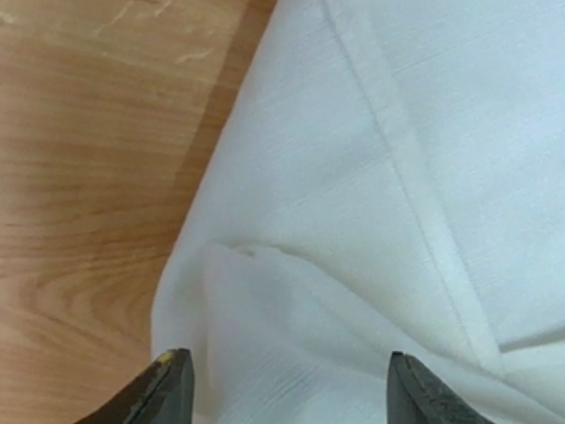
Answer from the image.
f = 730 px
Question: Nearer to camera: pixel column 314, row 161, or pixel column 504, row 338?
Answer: pixel column 314, row 161

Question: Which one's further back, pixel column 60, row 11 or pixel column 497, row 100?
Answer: pixel column 497, row 100

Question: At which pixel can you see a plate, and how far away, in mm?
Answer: plate not found

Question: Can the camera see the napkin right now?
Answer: yep

